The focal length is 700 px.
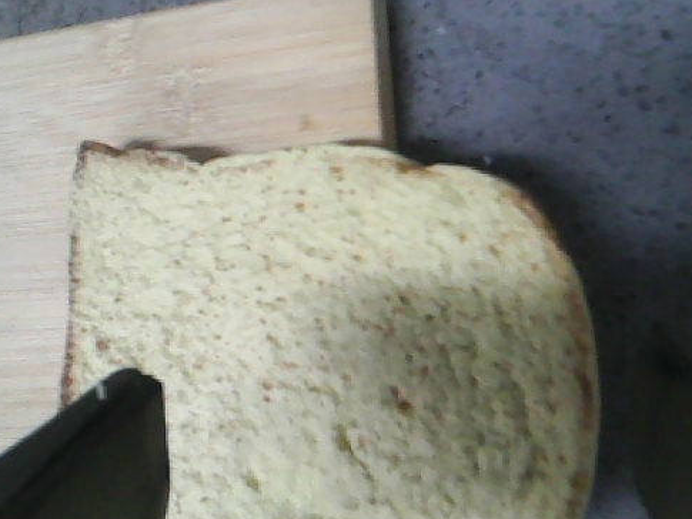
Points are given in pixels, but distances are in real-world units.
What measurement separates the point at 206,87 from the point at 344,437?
0.11m

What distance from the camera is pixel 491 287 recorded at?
167 millimetres

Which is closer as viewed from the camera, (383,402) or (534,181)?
(383,402)

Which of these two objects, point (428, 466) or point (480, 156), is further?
point (480, 156)

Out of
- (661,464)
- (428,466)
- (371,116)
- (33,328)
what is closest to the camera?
(661,464)

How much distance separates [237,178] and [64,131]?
72 millimetres

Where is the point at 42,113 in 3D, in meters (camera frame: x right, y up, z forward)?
(-0.099, 0.048, 0.233)

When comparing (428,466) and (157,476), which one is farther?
(428,466)

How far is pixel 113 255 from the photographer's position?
20.9 cm

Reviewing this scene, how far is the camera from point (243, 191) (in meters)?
0.19

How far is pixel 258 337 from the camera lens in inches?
7.39

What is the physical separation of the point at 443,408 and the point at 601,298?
5.7 cm

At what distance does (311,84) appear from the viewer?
7.99 inches

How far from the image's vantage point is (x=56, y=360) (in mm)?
227

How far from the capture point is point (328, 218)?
184mm

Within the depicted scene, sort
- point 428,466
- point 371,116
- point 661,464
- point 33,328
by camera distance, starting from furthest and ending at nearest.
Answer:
point 33,328
point 371,116
point 428,466
point 661,464

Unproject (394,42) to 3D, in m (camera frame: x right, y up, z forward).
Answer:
(0.015, 0.067, 0.213)

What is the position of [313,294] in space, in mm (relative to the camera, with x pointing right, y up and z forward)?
(-8, -9, 183)

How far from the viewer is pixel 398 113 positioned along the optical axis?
21.1 centimetres

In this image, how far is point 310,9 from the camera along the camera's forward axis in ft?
0.67

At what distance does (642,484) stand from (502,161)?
111 mm

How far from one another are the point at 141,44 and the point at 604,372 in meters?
0.17

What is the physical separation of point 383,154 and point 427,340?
49mm
